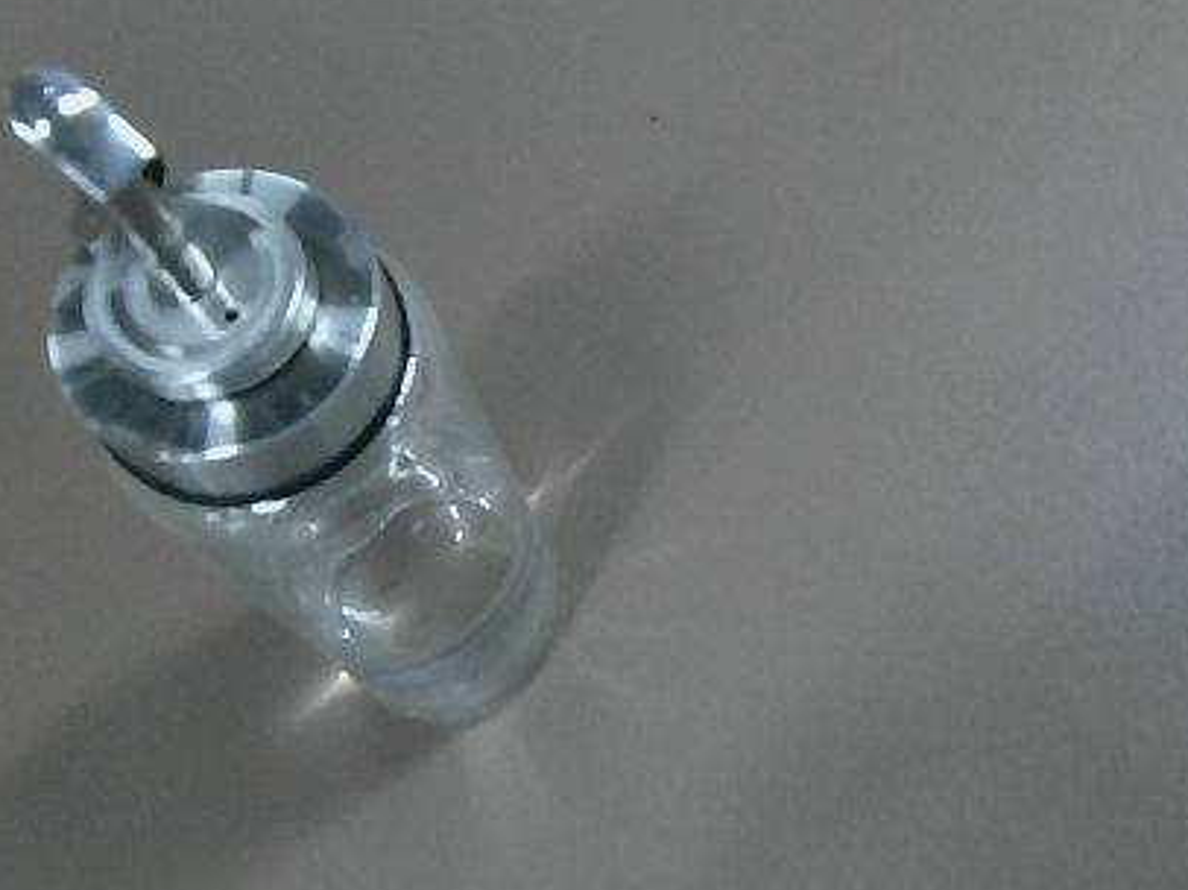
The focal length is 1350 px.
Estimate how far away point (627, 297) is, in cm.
39.1
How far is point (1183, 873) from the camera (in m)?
0.339
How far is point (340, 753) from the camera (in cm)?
34.9
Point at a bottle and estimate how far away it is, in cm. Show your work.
Pixel: (258, 370)
Edges: (142, 508), (388, 262)
Span in pixels = sqrt((388 - 142)**2 + (508 - 262)**2) = 348 px
Actual span ~ 5.7 cm
Depth = focal length * actual span / span in pixels = 1350 * 5.7 / 348 = 22.1 cm
